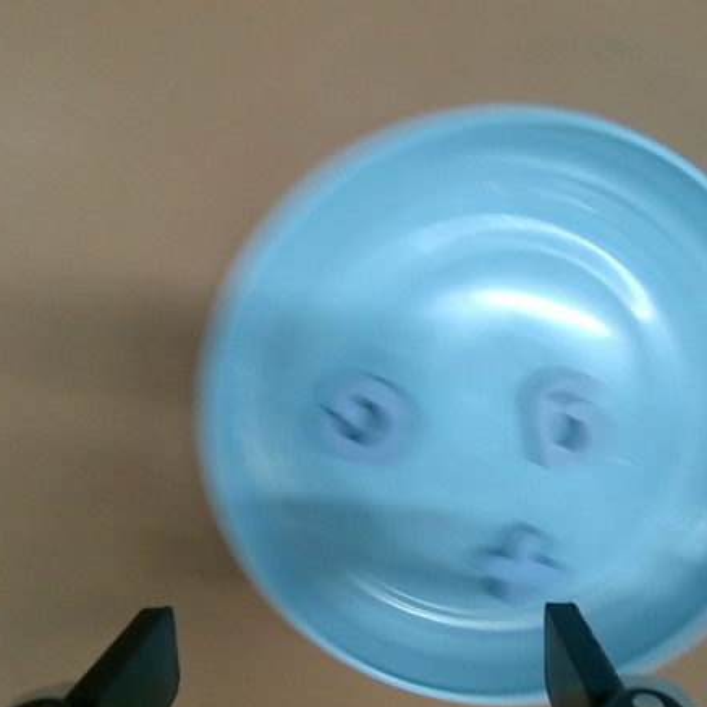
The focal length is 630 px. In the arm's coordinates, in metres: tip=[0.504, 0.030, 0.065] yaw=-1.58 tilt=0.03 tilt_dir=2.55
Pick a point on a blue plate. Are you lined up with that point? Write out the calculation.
Blue plate: at (507, 371)
Spot straight below the gripper: (372, 533)
Offset right in the image: about 0.048 m
Offset up in the image: about 0.057 m
Image right, in the arm's axes = (cos(yaw), sin(yaw)) = (cos(-1.58), sin(-1.58)) = (-0.009, -1.000)
Image up, in the arm's axes = (-sin(yaw), cos(yaw)) = (1.000, -0.009)
Move = offset right * image right + offset up * image up = 0.048 * (-0.009, -1.000) + 0.057 * (1.000, -0.009) = (0.057, -0.049) m
Goal = tip + move = (0.504, 0.030) + (0.057, -0.049) = (0.561, -0.019) m
Distance to move = sqrt(0.057^2 + (-0.049)^2) = 0.075 m
Lined up (within 0.02 m)? 0.075 >= 0.02, so no
